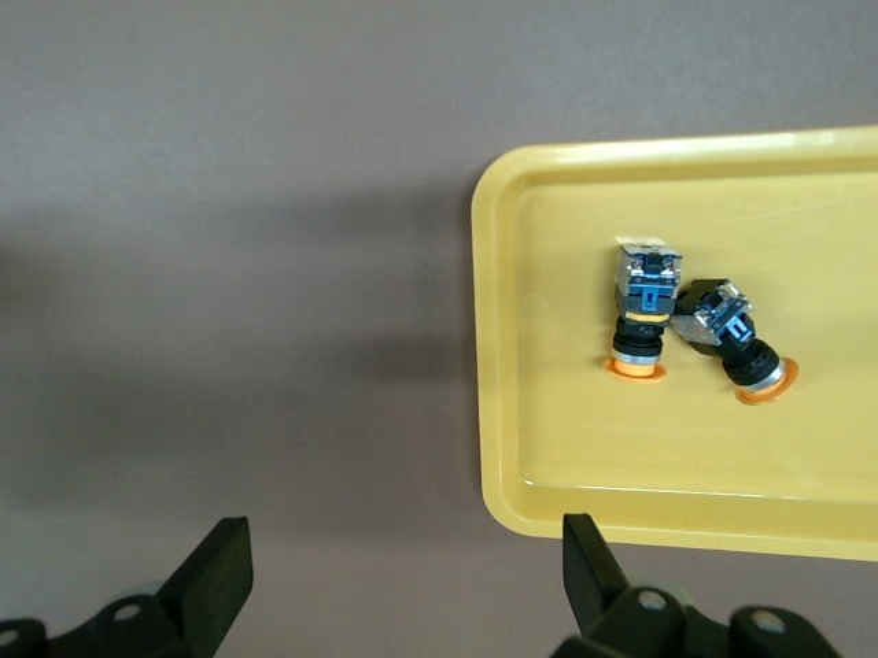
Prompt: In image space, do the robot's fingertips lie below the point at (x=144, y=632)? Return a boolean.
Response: false

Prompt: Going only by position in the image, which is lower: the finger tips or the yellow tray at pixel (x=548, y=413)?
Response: the finger tips

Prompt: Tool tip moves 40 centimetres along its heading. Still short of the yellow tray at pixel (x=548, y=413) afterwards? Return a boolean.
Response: false

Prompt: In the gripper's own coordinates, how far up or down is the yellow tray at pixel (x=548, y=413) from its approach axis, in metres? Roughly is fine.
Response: down by 0.02

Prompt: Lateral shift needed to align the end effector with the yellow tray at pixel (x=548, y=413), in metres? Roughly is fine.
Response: right by 0.09

